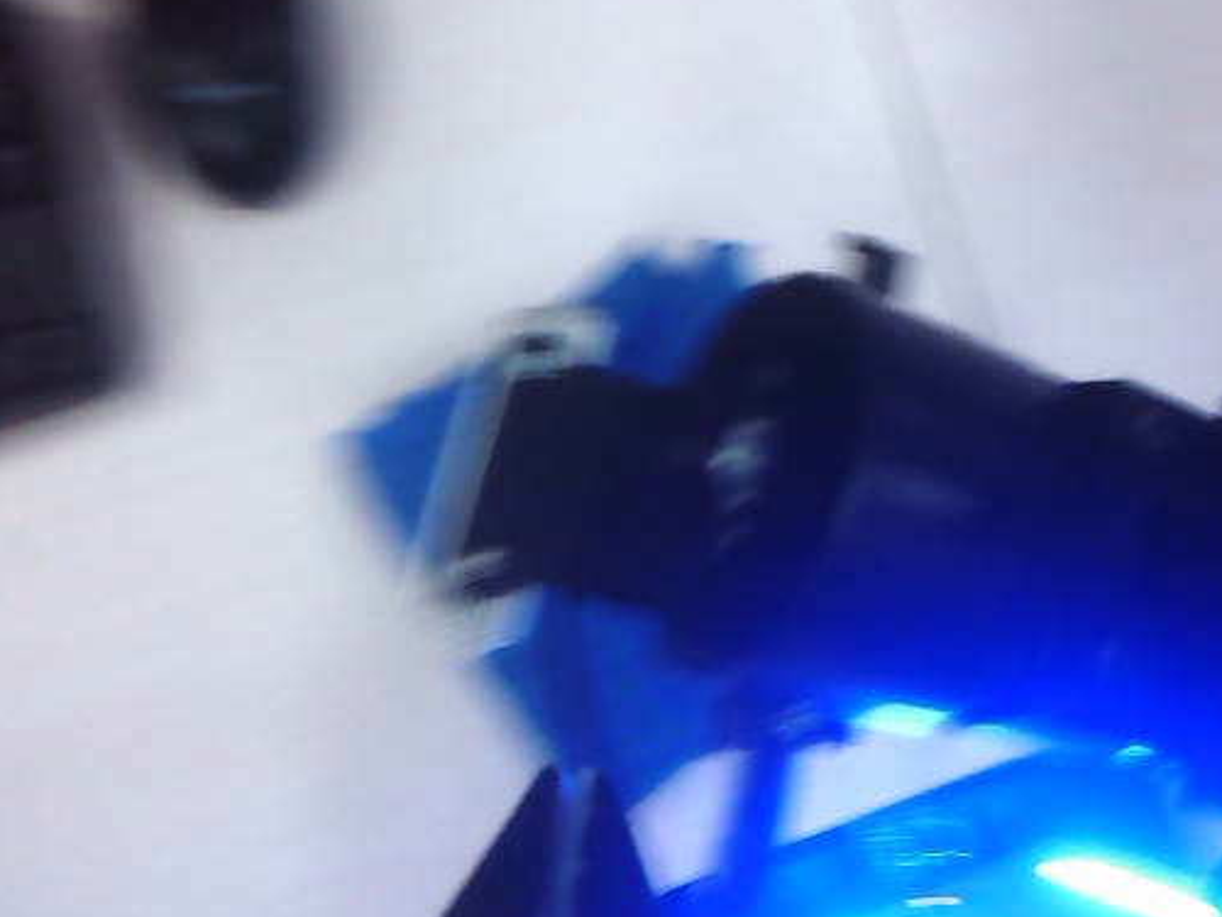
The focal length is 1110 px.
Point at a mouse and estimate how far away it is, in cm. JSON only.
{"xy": [223, 79], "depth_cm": 36.2}
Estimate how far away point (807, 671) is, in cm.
15.6
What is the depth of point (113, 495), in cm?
36.6
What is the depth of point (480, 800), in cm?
36.1
